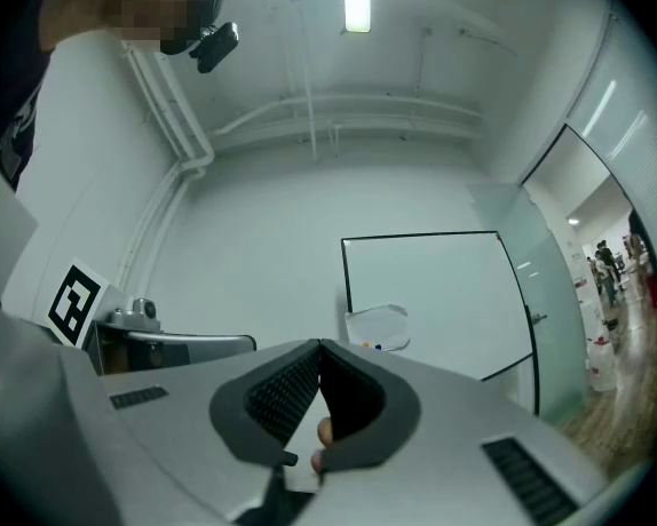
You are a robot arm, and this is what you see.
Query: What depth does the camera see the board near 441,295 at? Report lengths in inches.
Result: It's roughly 33in from the lens.
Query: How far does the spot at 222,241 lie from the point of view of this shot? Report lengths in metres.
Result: About 1.41m from the camera.
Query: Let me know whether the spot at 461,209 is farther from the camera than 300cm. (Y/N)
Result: N
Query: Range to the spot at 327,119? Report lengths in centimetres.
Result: Depth: 162cm.
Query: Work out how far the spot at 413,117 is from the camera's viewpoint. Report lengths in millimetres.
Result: The spot at 413,117 sits about 1634mm away.
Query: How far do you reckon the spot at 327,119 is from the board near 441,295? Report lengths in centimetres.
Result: Best guess: 208cm.
